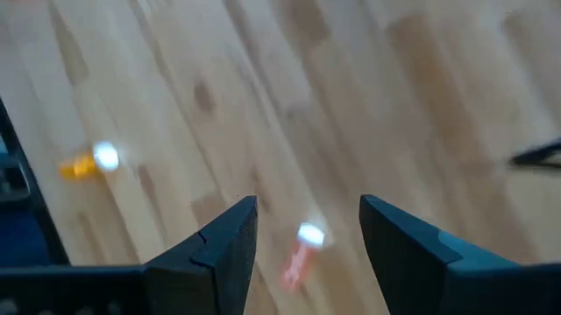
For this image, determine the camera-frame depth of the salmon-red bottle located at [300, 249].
approximately 29.7 cm
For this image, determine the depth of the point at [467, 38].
approximately 26.1 cm
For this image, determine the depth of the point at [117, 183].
approximately 33.3 cm
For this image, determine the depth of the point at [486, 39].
approximately 25.8 cm
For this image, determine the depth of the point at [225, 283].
approximately 6.6 cm
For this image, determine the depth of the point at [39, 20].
approximately 34.3 cm
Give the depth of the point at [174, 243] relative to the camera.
approximately 32.3 cm
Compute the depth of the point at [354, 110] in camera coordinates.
approximately 28.1 cm
